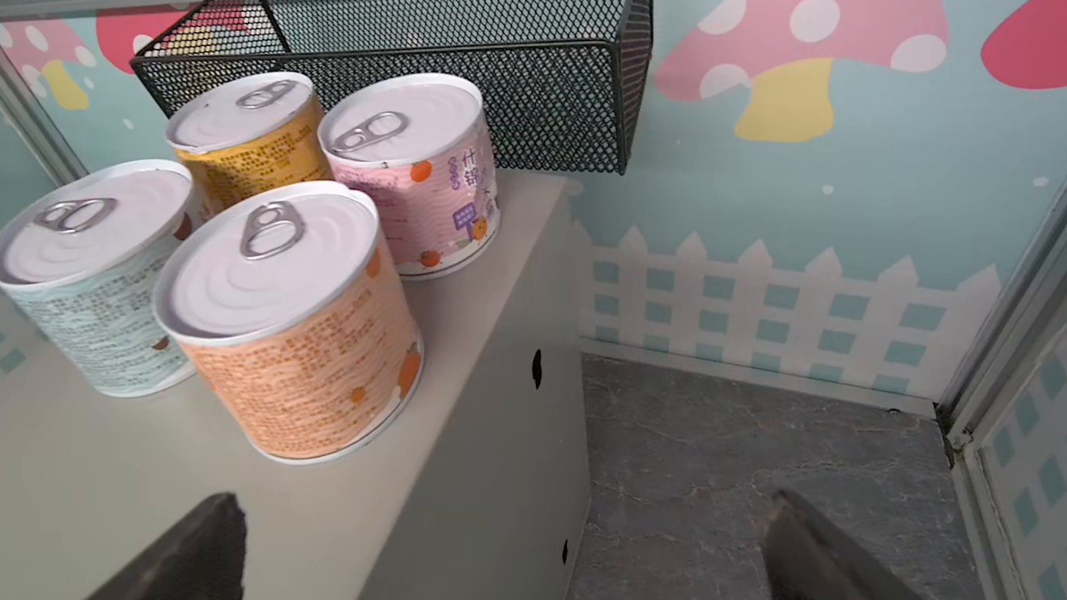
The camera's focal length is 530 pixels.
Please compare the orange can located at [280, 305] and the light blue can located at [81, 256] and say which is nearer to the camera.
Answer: the orange can
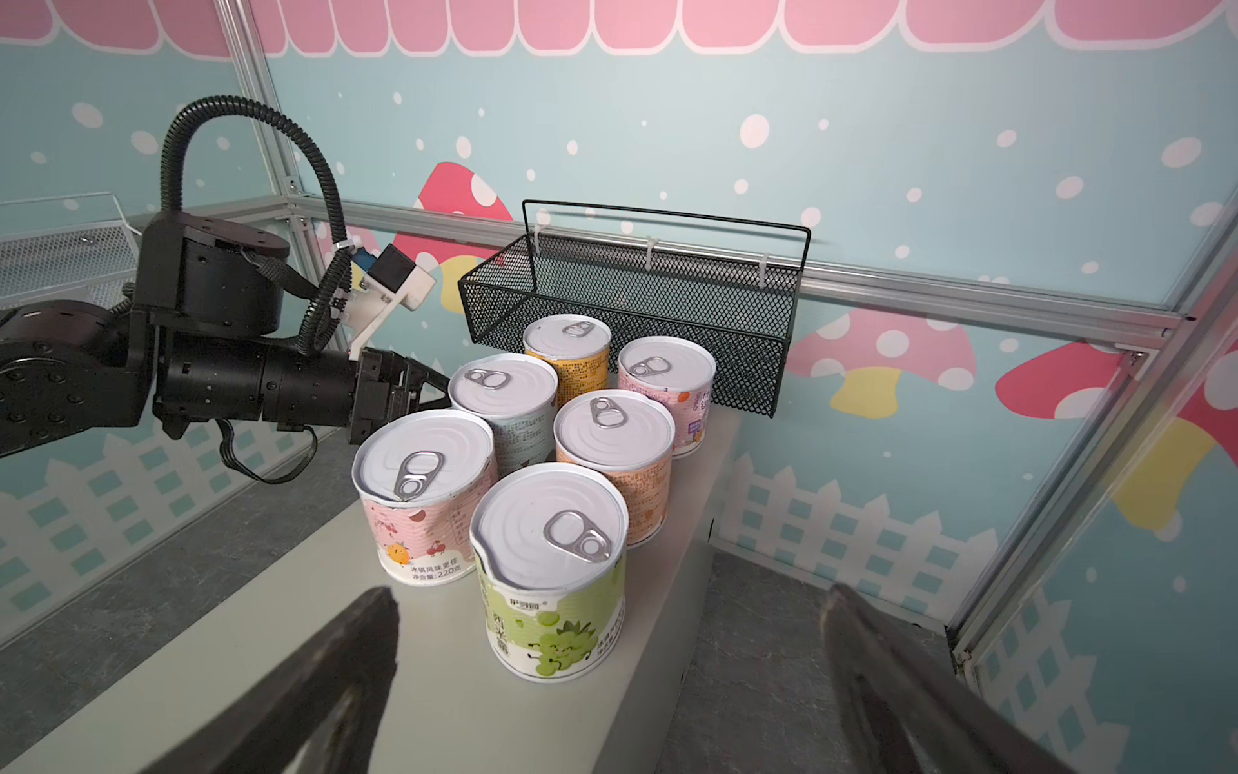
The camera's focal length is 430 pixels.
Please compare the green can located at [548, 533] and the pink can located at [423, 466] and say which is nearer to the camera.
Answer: the green can
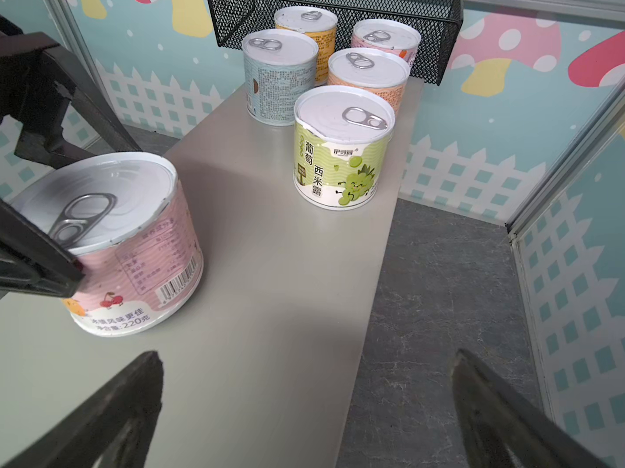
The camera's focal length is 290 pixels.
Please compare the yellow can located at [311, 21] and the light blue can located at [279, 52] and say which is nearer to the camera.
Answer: the light blue can
